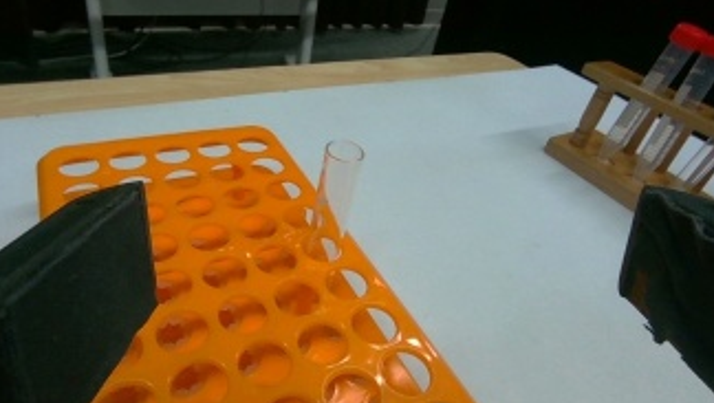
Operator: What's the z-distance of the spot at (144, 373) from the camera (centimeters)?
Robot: ~15.5 cm
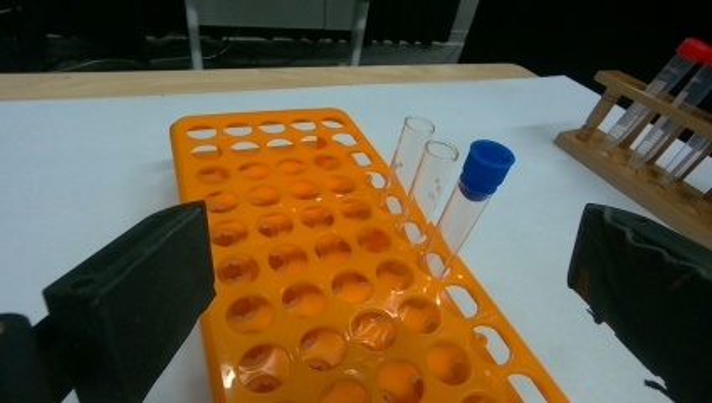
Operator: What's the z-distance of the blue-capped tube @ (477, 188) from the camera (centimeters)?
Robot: ~13.8 cm
